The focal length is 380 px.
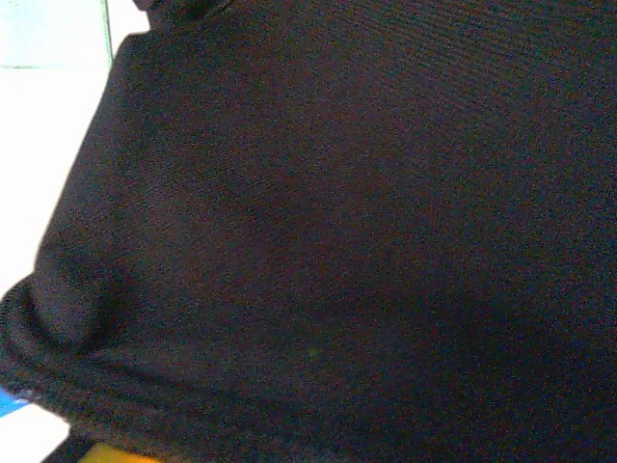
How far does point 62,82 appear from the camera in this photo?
1.012ft

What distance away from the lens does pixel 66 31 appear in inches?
11.57

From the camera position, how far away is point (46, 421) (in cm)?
55.7

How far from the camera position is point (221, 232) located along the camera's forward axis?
103 millimetres

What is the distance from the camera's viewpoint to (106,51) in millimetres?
319

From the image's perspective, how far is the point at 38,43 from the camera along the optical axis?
0.939ft

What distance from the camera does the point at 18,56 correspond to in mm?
282

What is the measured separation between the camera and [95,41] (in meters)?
0.31

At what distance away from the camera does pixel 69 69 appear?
30.7 centimetres
